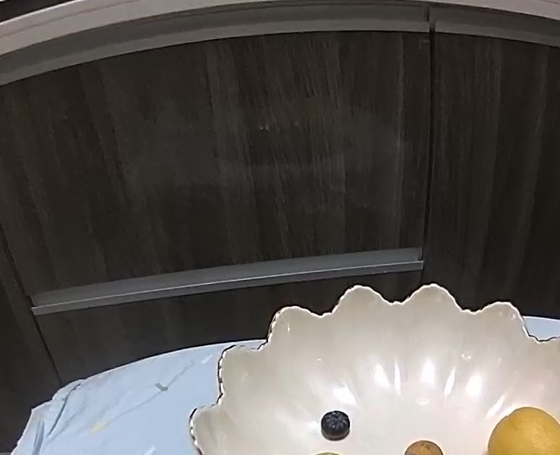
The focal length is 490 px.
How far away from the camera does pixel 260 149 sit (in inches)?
23.91

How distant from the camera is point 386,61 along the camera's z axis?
57.6 cm

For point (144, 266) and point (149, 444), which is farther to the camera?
point (144, 266)

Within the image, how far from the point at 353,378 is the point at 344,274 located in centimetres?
33.3

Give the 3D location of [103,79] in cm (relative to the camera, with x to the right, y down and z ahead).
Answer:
(-20.4, -18.6, 54.4)

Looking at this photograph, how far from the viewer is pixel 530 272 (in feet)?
2.39

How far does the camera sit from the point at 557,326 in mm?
420

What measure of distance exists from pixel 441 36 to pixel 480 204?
0.805ft

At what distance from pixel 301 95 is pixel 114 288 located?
365mm

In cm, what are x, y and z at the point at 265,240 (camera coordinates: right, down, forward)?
(-2.0, 1.8, 66.0)

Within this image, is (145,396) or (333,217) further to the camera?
(333,217)

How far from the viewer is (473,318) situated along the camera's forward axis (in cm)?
36.5

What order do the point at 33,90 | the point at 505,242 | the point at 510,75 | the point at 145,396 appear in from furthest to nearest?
1. the point at 505,242
2. the point at 510,75
3. the point at 33,90
4. the point at 145,396

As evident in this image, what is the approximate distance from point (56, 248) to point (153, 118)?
22.6 cm

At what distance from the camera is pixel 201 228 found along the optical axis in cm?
64.2

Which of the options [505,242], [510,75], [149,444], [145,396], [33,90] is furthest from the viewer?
[505,242]

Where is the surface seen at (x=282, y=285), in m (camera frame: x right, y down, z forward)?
(0.004, 0.081, 0.689)

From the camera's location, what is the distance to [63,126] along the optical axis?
55.8 centimetres

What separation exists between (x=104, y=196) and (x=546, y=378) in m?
0.54

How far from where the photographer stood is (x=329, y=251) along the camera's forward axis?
0.68m

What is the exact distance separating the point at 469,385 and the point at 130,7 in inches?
19.87

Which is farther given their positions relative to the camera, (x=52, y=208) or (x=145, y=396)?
(x=52, y=208)

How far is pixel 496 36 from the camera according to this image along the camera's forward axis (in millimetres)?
566
